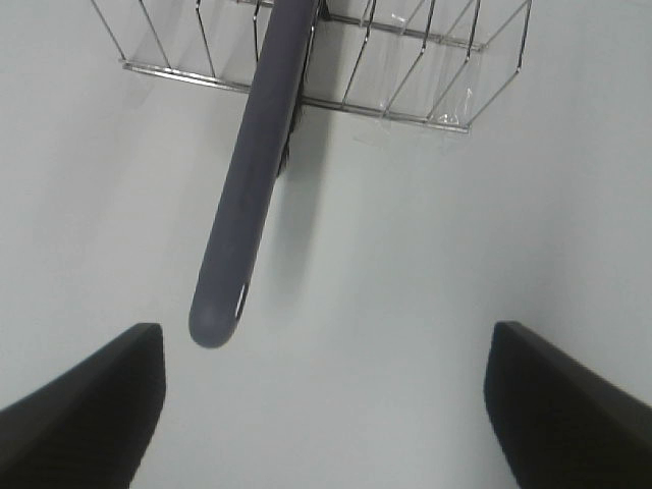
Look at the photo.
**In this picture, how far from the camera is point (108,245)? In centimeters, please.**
Approximately 41.3 centimeters.

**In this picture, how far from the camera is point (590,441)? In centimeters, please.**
Approximately 8.0 centimeters.

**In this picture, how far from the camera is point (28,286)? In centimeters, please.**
Approximately 40.3 centimeters.

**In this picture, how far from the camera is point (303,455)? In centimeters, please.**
Approximately 40.8 centimeters.

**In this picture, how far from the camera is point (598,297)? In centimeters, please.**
Approximately 45.0 centimeters.

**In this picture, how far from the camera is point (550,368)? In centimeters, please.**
Approximately 9.4 centimeters.

